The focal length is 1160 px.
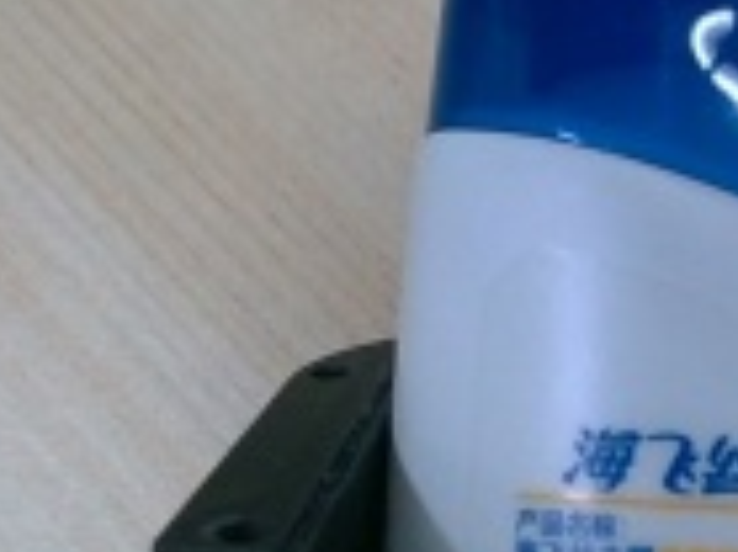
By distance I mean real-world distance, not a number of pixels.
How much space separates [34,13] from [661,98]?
0.291 feet

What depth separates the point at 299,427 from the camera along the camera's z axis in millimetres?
82

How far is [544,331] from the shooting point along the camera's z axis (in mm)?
71

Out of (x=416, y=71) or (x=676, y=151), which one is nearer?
(x=676, y=151)

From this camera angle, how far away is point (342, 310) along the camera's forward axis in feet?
0.404

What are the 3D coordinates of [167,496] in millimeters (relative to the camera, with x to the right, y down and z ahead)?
(-20, 22, 123)

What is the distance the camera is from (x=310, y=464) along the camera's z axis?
77mm

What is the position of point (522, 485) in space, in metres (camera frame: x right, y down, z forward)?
(0.009, 0.013, 0.070)

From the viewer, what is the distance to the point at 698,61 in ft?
0.237

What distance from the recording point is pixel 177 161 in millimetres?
132

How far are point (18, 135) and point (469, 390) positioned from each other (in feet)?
0.262

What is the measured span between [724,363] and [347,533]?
2.6cm

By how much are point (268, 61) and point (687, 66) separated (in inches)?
2.67

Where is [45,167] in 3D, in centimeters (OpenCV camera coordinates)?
(-3.3, -1.1, 13.6)

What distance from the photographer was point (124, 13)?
138mm

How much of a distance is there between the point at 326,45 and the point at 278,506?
0.070 metres

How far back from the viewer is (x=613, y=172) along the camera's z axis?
2.85 inches

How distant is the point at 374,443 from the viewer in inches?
3.16

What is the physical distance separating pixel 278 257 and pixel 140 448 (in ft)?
0.078
